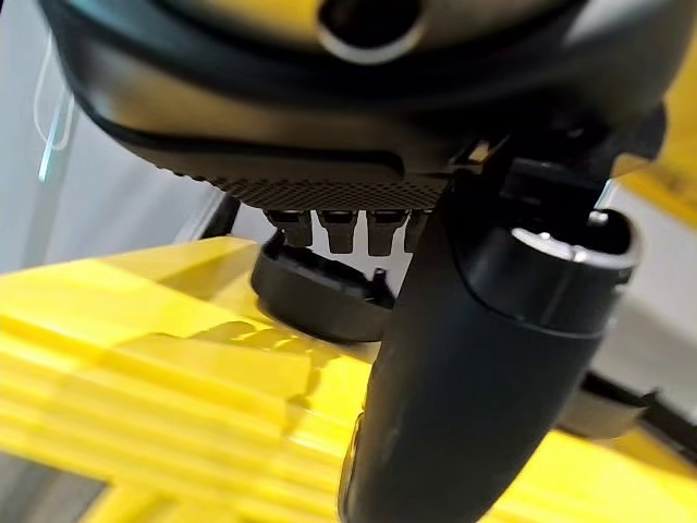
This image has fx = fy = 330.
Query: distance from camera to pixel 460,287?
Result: about 6.7 centimetres
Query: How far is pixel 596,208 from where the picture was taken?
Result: about 6.5 centimetres
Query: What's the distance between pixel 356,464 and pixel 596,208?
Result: about 8.6 centimetres
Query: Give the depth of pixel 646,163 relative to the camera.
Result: about 6.5 centimetres
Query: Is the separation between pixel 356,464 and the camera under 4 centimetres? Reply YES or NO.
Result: NO
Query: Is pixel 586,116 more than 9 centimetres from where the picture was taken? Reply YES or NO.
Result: NO
